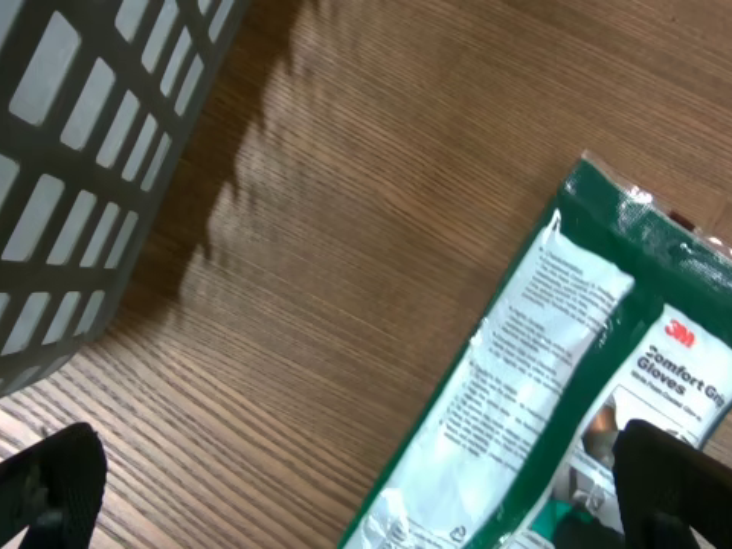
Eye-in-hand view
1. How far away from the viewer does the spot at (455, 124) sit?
around 266 millimeters
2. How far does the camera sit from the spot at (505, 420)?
around 240 millimeters
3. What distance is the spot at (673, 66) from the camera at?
around 270 millimeters
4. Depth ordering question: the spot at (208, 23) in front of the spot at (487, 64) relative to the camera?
yes
